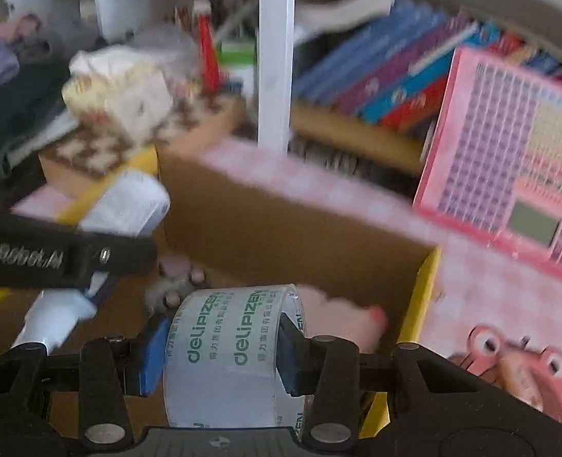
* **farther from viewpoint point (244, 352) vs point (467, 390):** point (244, 352)
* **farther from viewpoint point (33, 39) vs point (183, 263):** point (33, 39)
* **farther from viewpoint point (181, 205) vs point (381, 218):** point (381, 218)
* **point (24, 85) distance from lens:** 18.4 inches
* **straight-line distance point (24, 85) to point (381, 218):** 21.7 inches
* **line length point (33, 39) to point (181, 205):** 18.2 inches
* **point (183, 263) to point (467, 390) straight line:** 10.8 inches
